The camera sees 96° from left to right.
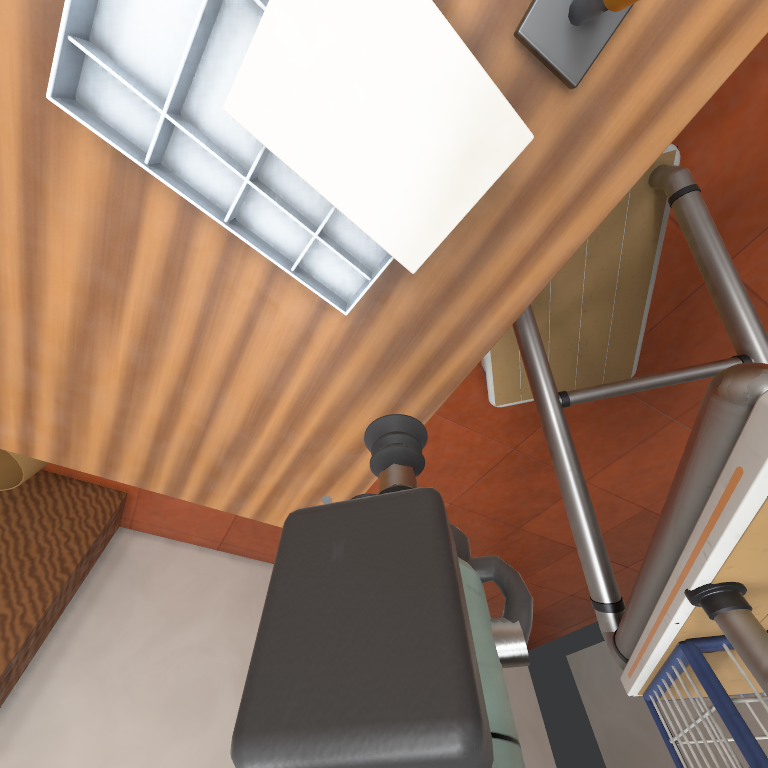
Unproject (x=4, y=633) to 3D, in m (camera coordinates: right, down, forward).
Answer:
(-1.391, 0.915, 1.252)

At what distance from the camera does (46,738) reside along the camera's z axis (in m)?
1.35

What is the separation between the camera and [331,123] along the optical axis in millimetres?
240

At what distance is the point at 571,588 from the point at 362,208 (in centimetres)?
313.2

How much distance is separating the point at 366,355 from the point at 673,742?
74.7cm

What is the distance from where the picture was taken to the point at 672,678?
1.579ft

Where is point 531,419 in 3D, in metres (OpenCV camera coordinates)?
(0.657, 0.158, 1.521)

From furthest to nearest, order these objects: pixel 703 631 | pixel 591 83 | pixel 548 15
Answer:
pixel 703 631, pixel 591 83, pixel 548 15

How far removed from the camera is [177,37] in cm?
23.9

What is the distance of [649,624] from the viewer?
1.516 feet

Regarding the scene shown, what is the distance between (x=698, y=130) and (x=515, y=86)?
1.08 meters

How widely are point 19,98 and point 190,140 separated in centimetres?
12.6

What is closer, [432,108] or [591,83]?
[432,108]

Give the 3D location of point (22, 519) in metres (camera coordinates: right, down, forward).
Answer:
(-1.588, 0.595, 1.500)

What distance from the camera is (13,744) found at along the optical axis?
130.2cm

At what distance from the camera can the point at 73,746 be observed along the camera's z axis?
4.482 ft

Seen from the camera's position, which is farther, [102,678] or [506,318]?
[102,678]

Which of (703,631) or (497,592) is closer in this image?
(703,631)

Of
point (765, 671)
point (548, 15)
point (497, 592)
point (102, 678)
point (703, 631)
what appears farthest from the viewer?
point (497, 592)

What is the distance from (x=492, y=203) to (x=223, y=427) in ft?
1.37

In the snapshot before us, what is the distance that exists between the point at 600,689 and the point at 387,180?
4.48 m

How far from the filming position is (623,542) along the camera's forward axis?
2.15m

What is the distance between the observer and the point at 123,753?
1.42 metres
